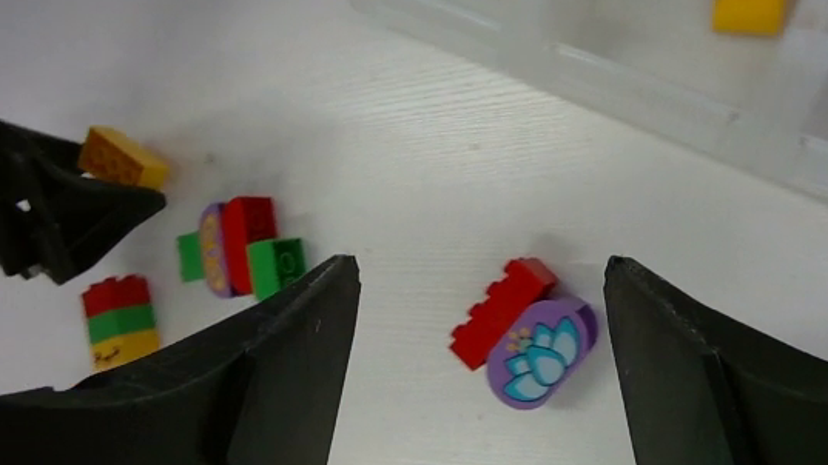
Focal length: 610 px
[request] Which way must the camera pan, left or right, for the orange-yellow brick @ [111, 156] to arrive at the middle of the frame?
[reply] Left
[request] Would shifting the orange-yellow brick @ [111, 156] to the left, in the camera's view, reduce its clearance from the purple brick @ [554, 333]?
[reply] No
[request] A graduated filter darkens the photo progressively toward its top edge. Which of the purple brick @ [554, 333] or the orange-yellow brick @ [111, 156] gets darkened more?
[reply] The orange-yellow brick
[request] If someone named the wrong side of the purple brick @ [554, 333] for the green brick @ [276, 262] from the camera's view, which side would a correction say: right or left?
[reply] Left
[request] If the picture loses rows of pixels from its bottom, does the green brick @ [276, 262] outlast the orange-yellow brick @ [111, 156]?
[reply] No
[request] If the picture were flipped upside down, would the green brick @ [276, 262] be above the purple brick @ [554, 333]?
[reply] No
